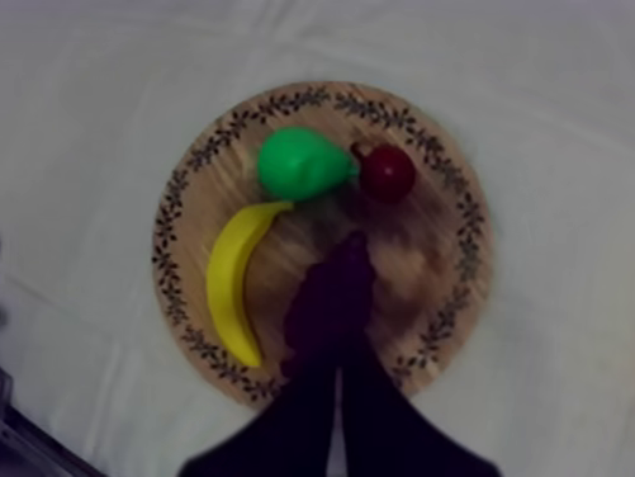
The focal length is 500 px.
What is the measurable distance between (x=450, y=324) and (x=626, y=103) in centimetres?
28.2

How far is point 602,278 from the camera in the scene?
0.39 m

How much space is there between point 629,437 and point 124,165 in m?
0.56

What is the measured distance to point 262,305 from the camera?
0.43 metres

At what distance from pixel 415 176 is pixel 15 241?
0.44 metres

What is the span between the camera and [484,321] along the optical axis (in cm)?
40.1

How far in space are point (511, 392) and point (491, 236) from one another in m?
0.14

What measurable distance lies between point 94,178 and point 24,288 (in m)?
0.15

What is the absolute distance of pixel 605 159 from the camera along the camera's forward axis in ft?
1.31

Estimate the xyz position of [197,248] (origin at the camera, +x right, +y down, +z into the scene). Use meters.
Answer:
(-0.111, 0.009, 0.446)

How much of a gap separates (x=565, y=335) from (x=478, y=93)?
9.28 inches

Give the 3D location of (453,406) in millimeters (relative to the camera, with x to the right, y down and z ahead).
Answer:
(115, 145, 396)

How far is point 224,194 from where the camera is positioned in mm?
451

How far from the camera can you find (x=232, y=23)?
1.567ft

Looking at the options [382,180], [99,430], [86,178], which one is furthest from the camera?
[86,178]

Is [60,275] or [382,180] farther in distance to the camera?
[60,275]

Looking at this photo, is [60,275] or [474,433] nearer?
[474,433]

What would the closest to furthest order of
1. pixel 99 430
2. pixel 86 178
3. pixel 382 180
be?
pixel 382 180 → pixel 99 430 → pixel 86 178

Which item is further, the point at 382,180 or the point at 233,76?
the point at 233,76

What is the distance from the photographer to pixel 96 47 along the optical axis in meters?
0.51

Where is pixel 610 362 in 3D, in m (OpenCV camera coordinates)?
(0.262, 0.112, 0.377)

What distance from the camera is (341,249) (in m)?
0.39

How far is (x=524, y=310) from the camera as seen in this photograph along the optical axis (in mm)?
397
